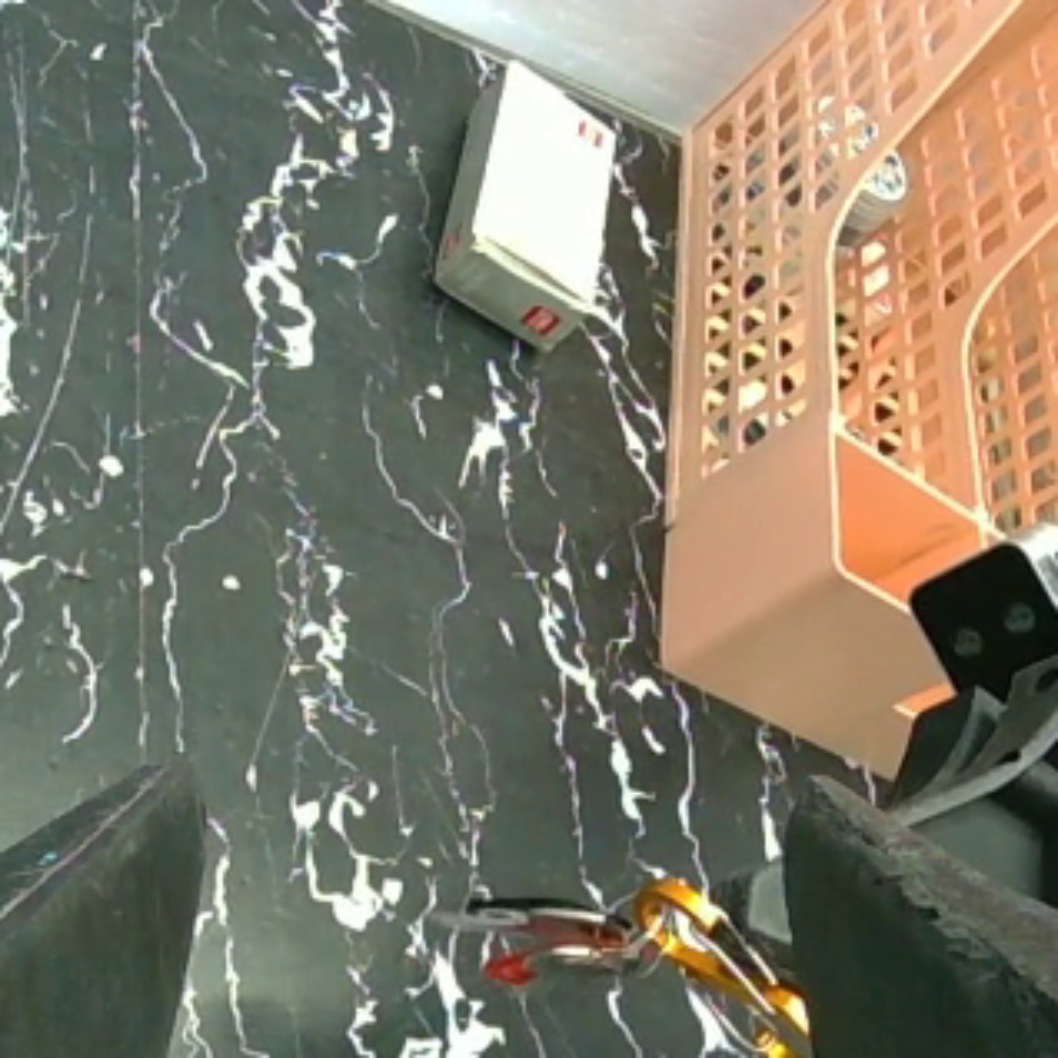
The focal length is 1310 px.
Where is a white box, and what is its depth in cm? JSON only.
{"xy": [520, 247], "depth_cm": 48.4}
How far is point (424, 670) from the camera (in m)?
0.424
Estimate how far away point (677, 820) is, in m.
0.464
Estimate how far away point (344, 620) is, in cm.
41.4
